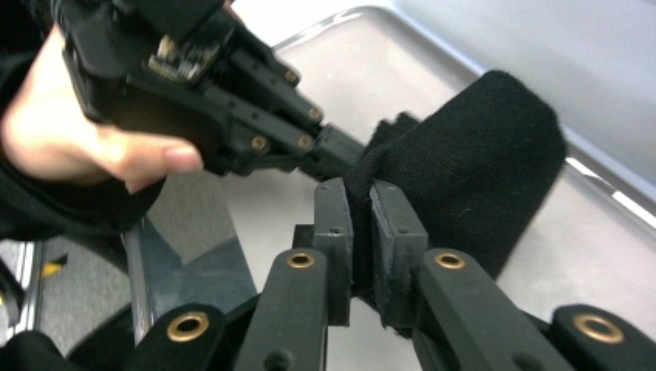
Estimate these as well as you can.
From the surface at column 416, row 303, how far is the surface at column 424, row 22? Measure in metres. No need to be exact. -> 0.23 metres.
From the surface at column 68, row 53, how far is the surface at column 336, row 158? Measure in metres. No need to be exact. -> 0.11 metres.
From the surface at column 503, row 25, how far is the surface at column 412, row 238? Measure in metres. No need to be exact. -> 0.16 metres.
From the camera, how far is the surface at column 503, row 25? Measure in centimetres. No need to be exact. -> 17 centimetres.
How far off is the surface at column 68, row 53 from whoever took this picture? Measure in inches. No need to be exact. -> 5 inches.
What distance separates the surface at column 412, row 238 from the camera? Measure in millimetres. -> 72 millimetres.
